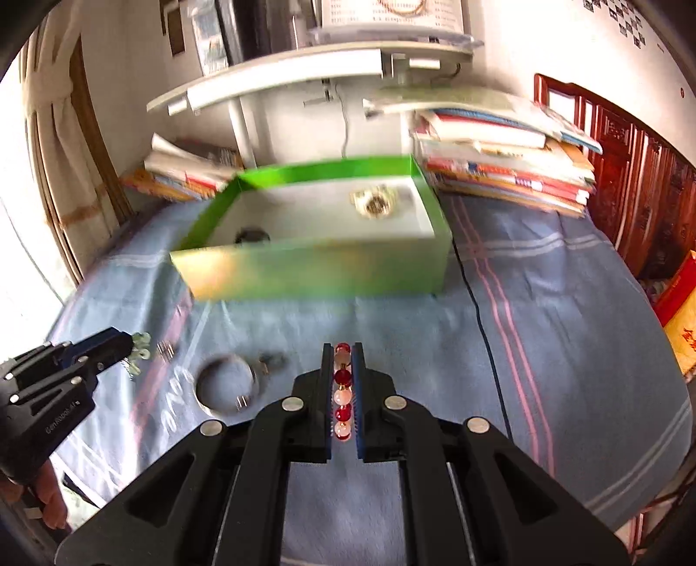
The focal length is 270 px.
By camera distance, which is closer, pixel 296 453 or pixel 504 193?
pixel 296 453

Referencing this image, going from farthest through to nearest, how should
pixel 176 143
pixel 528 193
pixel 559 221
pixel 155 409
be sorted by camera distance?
pixel 176 143
pixel 528 193
pixel 559 221
pixel 155 409

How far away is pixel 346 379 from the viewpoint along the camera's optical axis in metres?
0.122

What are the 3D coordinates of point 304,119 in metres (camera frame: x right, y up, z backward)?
(-0.088, 0.370, -0.517)

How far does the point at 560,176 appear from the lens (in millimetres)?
289

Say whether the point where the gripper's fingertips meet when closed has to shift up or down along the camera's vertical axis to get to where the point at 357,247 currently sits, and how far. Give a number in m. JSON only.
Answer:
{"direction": "up", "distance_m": 0.066}

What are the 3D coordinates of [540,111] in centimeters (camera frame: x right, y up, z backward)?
(29.5, 25.8, -25.5)

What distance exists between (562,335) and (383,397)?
0.772 ft

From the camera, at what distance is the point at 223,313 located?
0.900 ft

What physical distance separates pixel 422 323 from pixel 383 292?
49mm

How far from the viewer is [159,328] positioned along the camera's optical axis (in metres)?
0.264

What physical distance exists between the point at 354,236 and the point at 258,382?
21.1cm

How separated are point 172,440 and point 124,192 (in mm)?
588

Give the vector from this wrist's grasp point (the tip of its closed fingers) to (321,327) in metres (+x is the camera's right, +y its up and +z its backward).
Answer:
(-0.022, -0.005, -0.120)

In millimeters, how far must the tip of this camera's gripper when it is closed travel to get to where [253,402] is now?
121

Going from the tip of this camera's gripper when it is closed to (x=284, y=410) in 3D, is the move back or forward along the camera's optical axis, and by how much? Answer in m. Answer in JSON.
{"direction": "back", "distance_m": 0.052}

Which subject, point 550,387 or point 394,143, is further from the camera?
point 394,143

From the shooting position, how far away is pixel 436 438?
0.206 feet

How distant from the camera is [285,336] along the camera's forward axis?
0.806 ft

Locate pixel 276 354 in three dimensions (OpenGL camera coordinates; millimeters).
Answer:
(-61, -64, -233)

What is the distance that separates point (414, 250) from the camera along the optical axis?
0.726ft

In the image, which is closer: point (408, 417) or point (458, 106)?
point (408, 417)

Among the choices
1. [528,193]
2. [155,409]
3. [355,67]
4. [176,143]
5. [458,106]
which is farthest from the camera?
[176,143]

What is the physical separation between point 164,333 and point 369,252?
249mm

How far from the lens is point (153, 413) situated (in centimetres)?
18.8

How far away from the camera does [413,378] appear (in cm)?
20.2

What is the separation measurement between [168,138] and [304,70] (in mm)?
543
